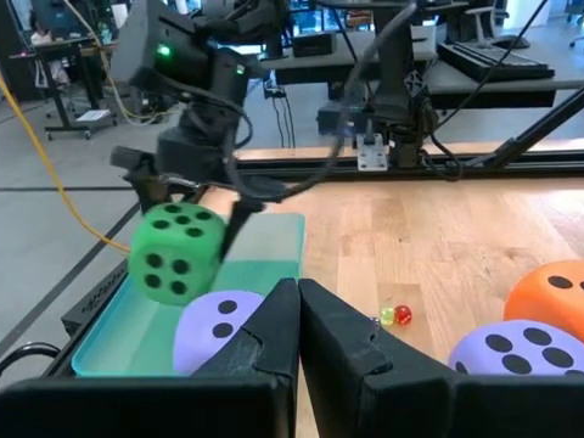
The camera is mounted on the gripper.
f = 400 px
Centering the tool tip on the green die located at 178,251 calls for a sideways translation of 9 cm to the left.
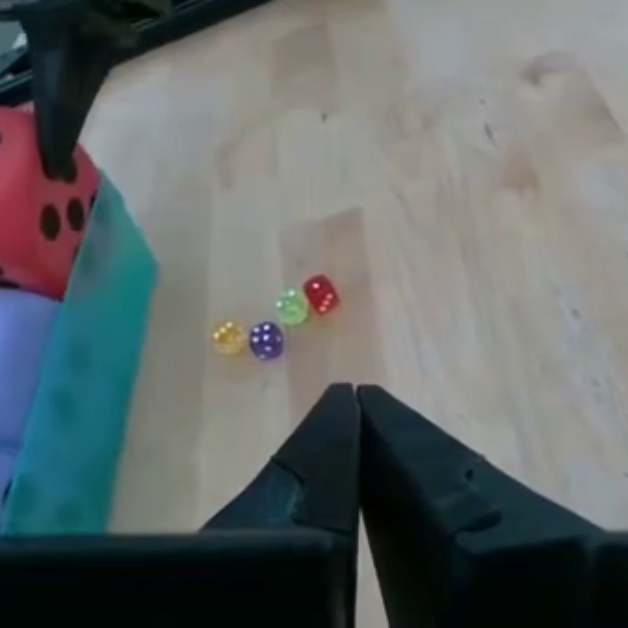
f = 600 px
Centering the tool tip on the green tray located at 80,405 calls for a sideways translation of 11 cm to the left.
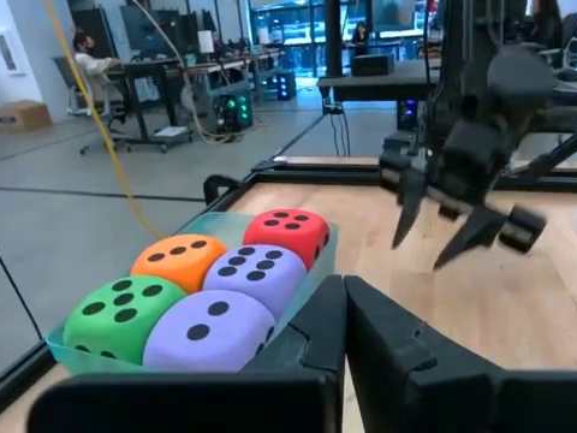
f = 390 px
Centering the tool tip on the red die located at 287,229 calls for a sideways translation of 3 cm to the left.
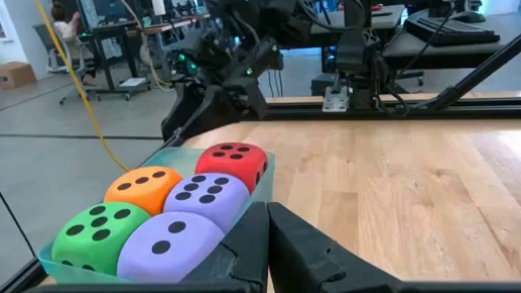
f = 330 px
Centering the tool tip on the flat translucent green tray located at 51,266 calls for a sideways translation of 19 cm to the left.
